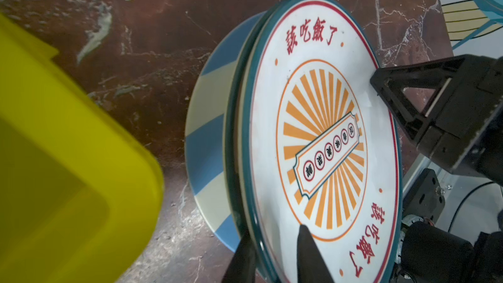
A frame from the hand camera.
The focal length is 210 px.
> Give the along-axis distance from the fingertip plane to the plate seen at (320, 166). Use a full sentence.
The plate seen at (320, 166) lies ahead of the gripper tips, along the gripper axis, by 52 millimetres.
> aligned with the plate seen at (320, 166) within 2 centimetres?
nope
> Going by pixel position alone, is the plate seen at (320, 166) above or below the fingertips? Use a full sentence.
In the photo, the plate seen at (320, 166) is above the fingertips.
